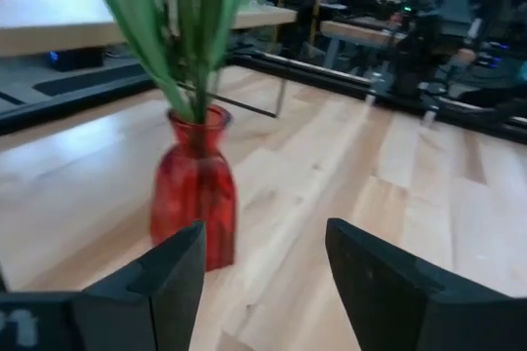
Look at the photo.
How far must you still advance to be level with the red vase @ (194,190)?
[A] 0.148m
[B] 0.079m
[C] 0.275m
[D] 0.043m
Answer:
[B] 0.079m
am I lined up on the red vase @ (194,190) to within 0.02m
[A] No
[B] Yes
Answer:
[A] No
